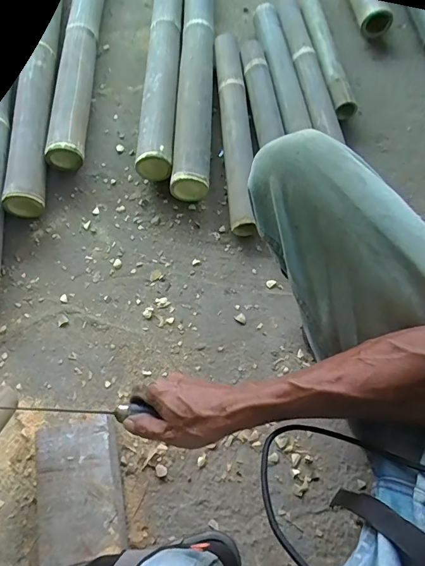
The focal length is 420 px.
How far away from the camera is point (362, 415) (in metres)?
0.399

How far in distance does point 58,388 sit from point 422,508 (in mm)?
617

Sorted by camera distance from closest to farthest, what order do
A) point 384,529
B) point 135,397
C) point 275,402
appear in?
point 384,529 → point 275,402 → point 135,397

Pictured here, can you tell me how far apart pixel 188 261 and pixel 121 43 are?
691mm

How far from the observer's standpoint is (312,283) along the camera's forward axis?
0.453 m

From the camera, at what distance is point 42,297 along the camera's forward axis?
84.3 cm

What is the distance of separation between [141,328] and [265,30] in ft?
2.548

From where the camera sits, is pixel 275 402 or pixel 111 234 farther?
pixel 111 234

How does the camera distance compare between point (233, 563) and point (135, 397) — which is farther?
point (233, 563)

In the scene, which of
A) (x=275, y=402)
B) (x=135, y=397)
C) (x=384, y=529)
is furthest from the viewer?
(x=135, y=397)

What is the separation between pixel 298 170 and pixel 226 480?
51.4cm

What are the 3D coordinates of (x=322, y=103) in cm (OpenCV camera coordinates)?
(24.1, -39.3, 90.8)

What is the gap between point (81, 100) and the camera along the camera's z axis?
100.4cm

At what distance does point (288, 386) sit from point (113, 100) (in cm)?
91.5

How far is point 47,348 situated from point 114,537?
1.167 feet

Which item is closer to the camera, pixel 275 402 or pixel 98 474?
pixel 275 402

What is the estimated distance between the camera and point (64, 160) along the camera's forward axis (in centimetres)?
92.4

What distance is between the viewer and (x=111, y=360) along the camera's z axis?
0.777 m

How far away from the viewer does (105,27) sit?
1.150 m

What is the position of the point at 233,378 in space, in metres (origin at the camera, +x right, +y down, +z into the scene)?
(0.038, 0.175, 0.759)

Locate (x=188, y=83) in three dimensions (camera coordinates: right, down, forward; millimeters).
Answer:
(-55, -460, 959)

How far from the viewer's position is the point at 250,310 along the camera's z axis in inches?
31.86

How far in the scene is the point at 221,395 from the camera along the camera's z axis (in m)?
0.438
